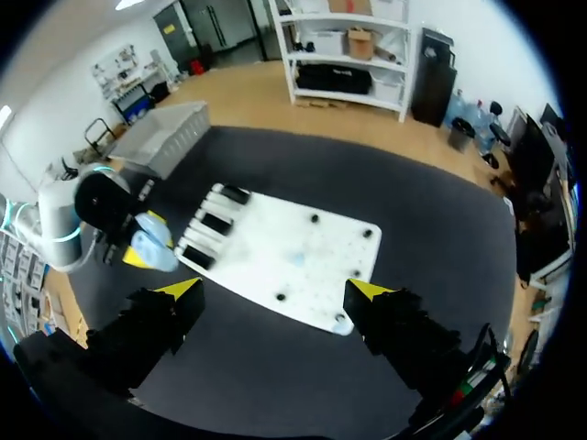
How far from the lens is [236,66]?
3069 mm

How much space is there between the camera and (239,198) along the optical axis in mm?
308

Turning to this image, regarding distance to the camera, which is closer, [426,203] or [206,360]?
[206,360]

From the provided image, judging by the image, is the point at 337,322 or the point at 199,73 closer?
the point at 337,322

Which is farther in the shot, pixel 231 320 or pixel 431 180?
pixel 431 180

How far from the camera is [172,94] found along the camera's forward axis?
299.6 centimetres

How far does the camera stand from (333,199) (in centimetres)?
30.2

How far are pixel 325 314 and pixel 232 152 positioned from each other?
1.189 ft

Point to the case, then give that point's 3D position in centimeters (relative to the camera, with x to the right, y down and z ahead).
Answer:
(152, 252), at (-11.6, 3.5, 14.6)

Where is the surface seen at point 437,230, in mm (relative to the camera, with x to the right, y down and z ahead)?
(253, 27, 238)

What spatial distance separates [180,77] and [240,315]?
17.141 feet

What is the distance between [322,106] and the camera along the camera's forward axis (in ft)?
5.630

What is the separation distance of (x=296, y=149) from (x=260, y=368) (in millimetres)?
383

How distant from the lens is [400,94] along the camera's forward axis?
4.304ft

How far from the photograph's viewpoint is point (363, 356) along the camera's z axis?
18.1 centimetres

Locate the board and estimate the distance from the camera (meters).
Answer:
(276, 248), 0.272 meters

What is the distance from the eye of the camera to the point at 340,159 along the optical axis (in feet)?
1.122

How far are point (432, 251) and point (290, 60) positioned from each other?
2.093 m

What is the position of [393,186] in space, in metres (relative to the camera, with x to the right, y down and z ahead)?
(0.194, -0.048, 0.294)
